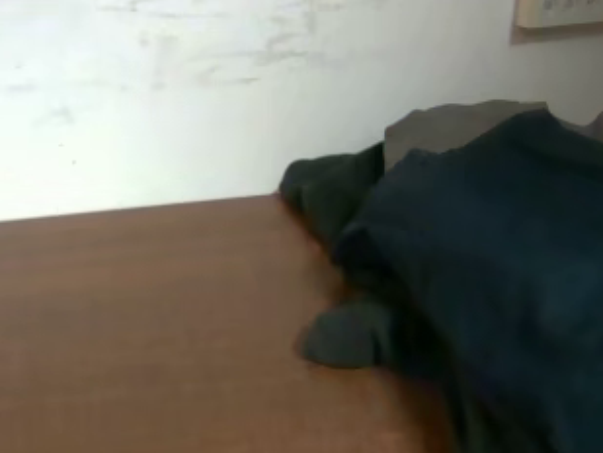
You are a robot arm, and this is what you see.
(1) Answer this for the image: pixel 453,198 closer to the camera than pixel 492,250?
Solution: No
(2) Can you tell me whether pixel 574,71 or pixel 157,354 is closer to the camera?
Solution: pixel 157,354
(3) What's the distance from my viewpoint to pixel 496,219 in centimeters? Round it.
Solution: 39
